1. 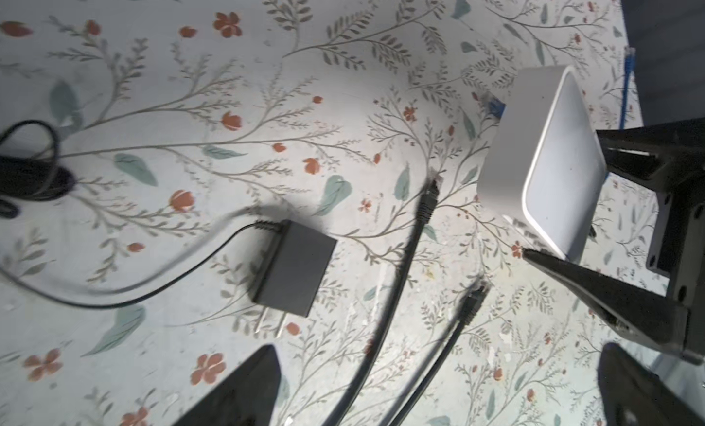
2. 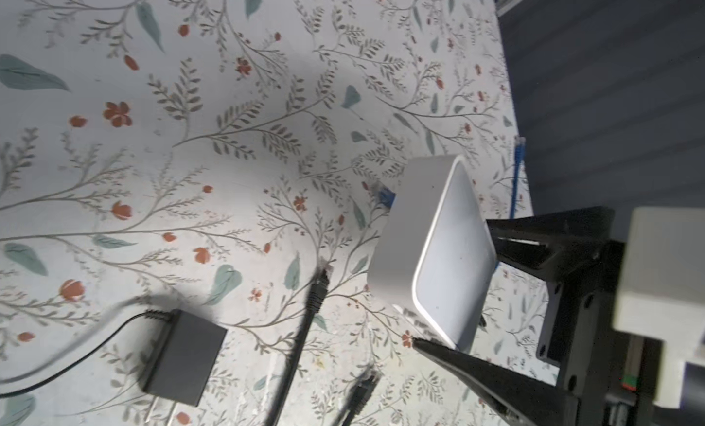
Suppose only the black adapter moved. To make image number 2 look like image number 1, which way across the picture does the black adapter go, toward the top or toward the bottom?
toward the top
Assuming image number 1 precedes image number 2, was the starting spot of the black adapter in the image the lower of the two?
no
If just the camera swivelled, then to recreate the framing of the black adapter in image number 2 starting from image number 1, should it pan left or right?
right
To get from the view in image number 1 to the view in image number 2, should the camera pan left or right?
right
